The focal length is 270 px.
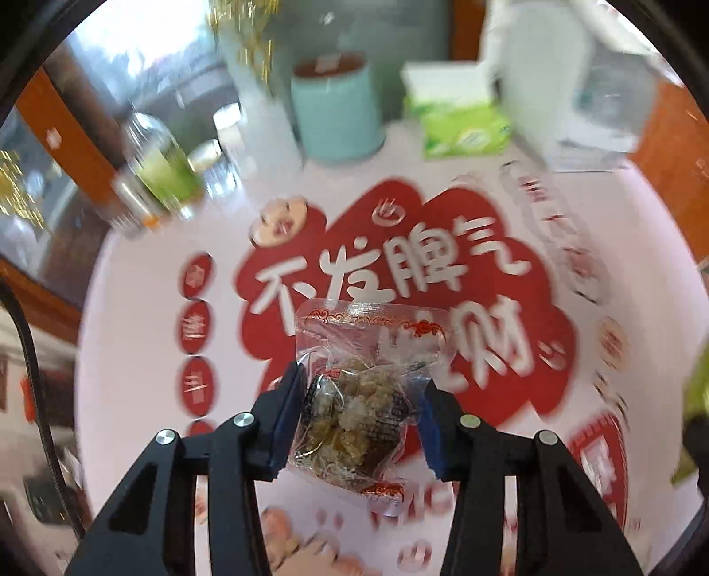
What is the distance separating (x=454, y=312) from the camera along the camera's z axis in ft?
0.760

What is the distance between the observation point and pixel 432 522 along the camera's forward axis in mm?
162

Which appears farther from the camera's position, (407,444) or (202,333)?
(202,333)

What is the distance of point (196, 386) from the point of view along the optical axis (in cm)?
23.5

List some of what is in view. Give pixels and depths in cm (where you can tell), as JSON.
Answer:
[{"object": "clear-wrapped crumbly brown treat", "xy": [354, 407]}, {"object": "pink printed tablecloth", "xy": [146, 319], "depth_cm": 27.7}]

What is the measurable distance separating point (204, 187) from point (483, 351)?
1.353 feet

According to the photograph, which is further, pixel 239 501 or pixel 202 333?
pixel 202 333

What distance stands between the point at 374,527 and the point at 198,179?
46.1 cm

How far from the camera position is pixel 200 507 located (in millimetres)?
181

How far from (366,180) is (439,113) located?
0.130m

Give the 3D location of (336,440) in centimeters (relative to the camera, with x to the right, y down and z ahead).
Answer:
(-0.6, 5.2, 9.2)

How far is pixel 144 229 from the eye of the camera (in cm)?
35.0

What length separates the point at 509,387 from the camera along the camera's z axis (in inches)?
7.78

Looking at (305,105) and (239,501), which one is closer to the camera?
(239,501)

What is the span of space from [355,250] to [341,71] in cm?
21.0

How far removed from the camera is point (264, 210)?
31.3 centimetres

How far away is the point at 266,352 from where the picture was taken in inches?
9.47

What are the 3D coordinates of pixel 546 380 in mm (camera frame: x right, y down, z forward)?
(175, 73, 193)
